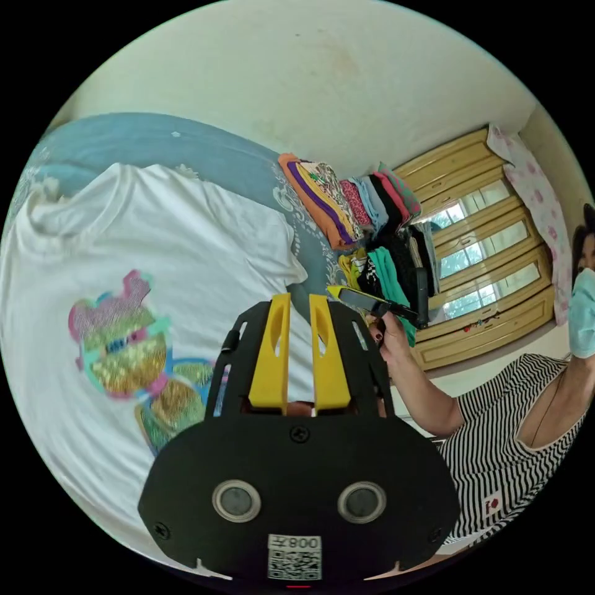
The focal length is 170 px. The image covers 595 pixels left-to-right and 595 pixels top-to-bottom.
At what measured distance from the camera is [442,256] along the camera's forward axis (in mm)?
1388

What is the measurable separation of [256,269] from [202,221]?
16.8 centimetres

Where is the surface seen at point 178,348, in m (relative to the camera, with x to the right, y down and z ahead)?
(-0.199, 0.076, 0.236)

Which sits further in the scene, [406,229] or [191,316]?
[406,229]

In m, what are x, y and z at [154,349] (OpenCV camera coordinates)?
(-0.229, 0.074, 0.206)

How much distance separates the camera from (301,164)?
70.2 centimetres

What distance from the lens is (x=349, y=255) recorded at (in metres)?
0.94

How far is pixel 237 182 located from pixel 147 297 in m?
0.46

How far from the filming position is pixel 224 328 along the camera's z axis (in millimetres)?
306

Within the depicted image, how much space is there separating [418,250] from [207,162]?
4.359 ft

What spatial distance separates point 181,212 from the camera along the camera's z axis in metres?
0.29

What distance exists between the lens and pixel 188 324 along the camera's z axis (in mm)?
260

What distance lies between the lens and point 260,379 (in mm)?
68

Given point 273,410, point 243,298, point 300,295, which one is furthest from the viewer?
point 300,295

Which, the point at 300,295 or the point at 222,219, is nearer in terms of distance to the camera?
the point at 222,219

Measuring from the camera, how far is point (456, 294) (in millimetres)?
1385

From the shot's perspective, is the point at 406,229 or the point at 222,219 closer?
the point at 222,219

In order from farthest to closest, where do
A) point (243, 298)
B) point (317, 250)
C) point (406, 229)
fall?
1. point (406, 229)
2. point (317, 250)
3. point (243, 298)

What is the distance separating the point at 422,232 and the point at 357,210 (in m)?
0.50

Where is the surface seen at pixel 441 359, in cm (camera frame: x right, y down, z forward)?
(166.1, 68.6, 158.4)

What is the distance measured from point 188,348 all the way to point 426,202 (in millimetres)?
2094

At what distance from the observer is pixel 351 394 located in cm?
6.4

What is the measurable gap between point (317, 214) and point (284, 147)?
19.83 inches
